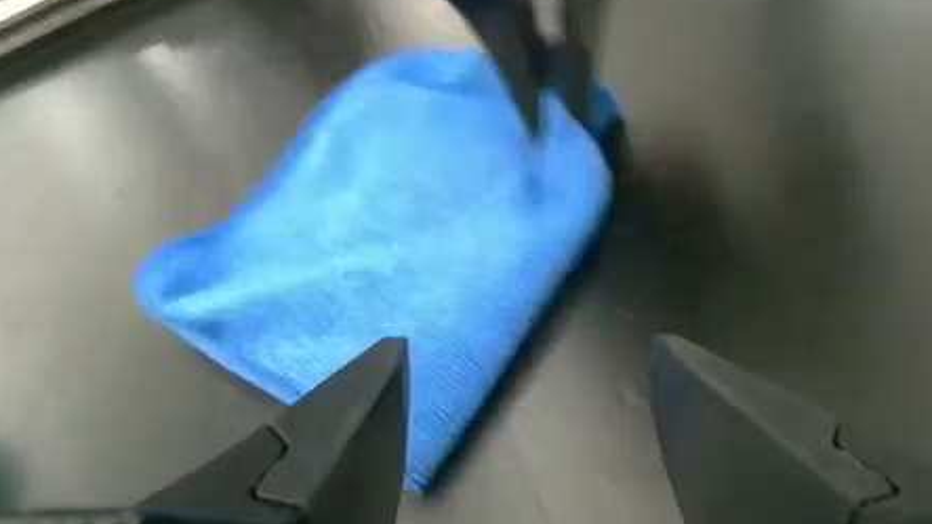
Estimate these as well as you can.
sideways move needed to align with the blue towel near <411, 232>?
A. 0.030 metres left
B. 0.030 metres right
A
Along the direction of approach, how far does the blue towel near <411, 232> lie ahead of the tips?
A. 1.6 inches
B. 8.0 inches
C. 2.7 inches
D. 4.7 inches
D
